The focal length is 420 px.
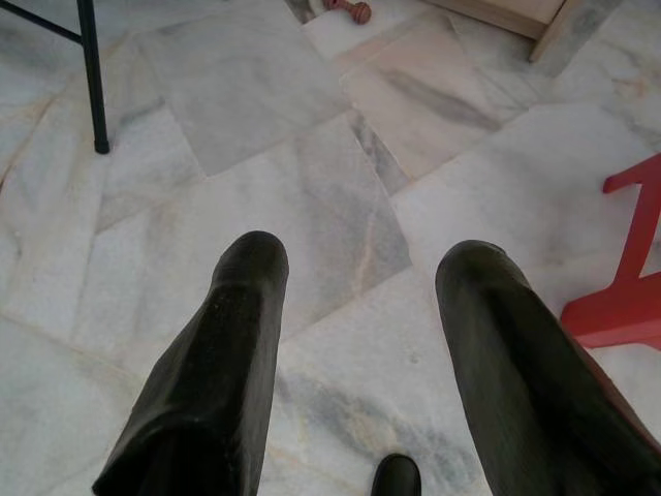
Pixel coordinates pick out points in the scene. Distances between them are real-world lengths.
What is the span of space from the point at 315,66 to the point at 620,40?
2.185 ft

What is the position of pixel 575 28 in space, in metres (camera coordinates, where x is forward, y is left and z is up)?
(0.908, -0.532, 0.485)

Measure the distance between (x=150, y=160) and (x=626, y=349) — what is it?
2.941ft

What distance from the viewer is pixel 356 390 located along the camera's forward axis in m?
0.649

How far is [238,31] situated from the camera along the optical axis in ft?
2.889

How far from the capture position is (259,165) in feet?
2.557

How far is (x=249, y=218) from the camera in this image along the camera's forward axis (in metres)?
0.742

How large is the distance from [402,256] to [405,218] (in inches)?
2.88

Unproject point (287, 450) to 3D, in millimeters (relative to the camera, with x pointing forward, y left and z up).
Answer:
(619, 67, -296)

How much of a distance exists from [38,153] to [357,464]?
78.7cm

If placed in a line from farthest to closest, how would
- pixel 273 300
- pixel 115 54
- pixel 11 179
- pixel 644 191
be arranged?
pixel 115 54
pixel 11 179
pixel 644 191
pixel 273 300

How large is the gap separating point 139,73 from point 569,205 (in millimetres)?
888

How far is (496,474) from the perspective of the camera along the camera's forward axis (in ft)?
0.233

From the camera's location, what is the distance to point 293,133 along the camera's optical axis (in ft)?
2.639

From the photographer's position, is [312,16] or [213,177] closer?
[213,177]

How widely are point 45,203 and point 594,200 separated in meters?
1.022

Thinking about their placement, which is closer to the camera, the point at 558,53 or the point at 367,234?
the point at 367,234

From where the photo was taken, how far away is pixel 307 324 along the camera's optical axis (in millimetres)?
680

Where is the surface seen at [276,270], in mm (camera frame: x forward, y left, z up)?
(95, 13, -5)

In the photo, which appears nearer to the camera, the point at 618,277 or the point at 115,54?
the point at 618,277

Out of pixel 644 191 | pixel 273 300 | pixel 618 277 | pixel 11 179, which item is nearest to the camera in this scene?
pixel 273 300

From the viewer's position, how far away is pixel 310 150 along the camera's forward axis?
79.3 cm

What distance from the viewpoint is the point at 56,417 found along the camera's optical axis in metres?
0.632
